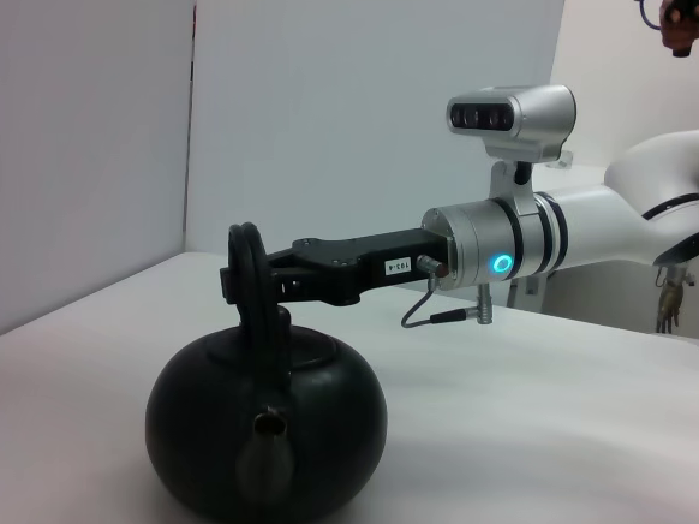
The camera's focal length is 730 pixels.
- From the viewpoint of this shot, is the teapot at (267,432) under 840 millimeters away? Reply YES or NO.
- YES.
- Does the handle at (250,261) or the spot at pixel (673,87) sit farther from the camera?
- The spot at pixel (673,87).
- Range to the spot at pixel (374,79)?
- 786 millimeters.
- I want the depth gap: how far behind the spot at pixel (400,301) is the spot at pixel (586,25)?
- 1604 millimeters.
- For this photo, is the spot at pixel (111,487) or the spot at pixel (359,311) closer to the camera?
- The spot at pixel (111,487).
